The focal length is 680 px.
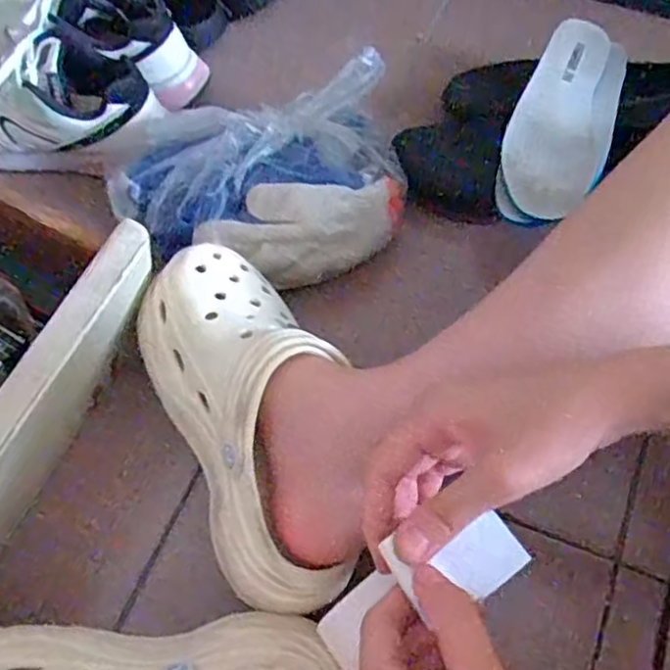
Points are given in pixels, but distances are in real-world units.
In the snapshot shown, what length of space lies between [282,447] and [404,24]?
0.691 meters

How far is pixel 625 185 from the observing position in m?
0.401

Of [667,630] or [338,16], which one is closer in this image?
[667,630]

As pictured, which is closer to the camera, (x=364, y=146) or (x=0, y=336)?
(x=0, y=336)

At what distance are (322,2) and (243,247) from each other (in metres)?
0.484

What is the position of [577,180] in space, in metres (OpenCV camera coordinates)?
(0.203, -0.129, 0.565)

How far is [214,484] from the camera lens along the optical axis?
44.0 cm

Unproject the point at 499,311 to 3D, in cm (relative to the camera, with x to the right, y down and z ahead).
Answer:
(9.8, -1.4, 40.2)

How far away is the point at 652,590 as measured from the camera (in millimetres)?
469

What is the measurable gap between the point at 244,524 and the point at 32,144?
1.368 ft

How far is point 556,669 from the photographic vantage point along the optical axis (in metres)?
0.450

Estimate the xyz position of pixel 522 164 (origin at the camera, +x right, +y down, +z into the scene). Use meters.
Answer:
(0.162, -0.148, 0.583)

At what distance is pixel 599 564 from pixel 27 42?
0.638 metres

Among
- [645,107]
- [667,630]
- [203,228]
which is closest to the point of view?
[667,630]

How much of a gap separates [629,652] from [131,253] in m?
0.428

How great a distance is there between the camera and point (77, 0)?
0.621 m

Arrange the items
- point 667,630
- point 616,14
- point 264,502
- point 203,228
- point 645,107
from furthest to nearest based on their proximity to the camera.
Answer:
point 616,14 > point 645,107 > point 203,228 > point 667,630 > point 264,502

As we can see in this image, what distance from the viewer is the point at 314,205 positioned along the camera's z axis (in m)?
0.520

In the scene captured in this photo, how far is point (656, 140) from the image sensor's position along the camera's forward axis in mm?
410

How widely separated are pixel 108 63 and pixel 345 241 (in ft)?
0.914

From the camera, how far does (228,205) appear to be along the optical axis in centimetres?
53.4

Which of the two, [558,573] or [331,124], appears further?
[331,124]

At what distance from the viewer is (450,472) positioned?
1.220 ft
